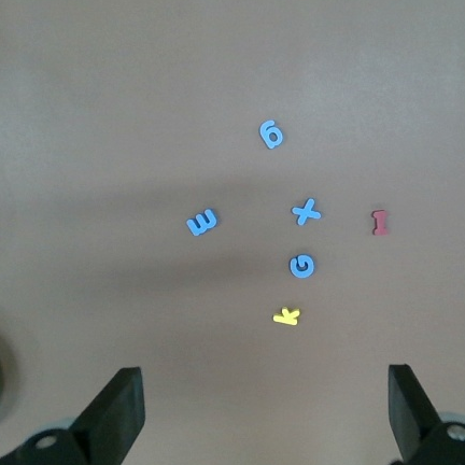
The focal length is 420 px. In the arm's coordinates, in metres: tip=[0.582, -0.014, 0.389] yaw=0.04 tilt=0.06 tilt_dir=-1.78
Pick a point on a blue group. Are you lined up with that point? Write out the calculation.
Blue group: pixel (307, 212)
Spot straight below the gripper: (287, 212)
Gap right in the picture ≈ 0.026 m
Gap up in the picture ≈ 0.001 m
Picture right, in the arm's axes = (cos(yaw), sin(yaw)) = (cos(0.04), sin(0.04)) = (0.999, 0.040)
Picture up, in the arm's axes = (-sin(yaw), cos(yaw)) = (-0.040, 0.999)
Move = gap right × picture right + gap up × picture up = 0.026 × (0.999, 0.040) + 0.001 × (-0.040, 0.999) = (0.026, 0.002) m
Goal = tip + move = (0.582, -0.014) + (0.026, 0.002) = (0.608, -0.012) m
Length of the move = √(0.026² + 0.002²) = 0.026 m
Lined up (within 0.02 m)? 0.026 ≥ 0.02, so no
